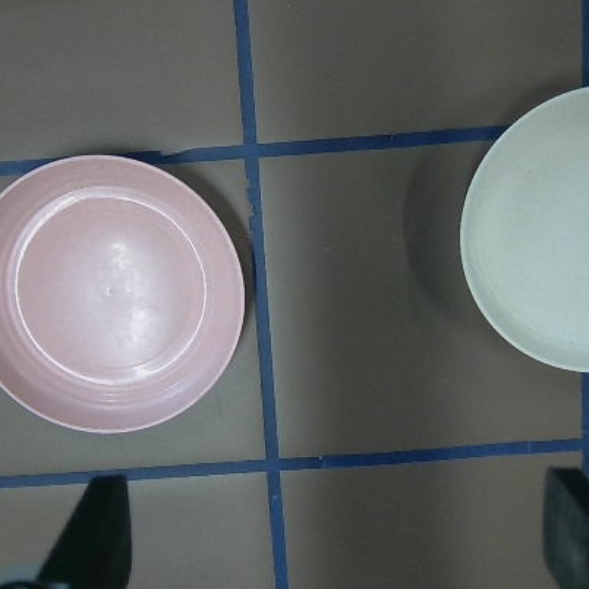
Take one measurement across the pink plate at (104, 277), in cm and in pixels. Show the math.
Real size ~ 20.5 cm
Edge pixels: (103, 156), (103, 431)
Size in the image = 431 - 156 = 275 px
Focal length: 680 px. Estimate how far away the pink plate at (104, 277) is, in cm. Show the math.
Depth = focal length * real size / size in the image = 680 * 20.5 / 275 = 50.7 cm
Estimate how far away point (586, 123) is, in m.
0.472
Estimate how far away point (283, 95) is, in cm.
48.4
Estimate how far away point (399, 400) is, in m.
0.516
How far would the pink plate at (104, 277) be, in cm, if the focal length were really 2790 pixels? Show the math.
Depth = focal length * real size / size in the image = 2790 * 20.5 / 275 = 208.0 cm
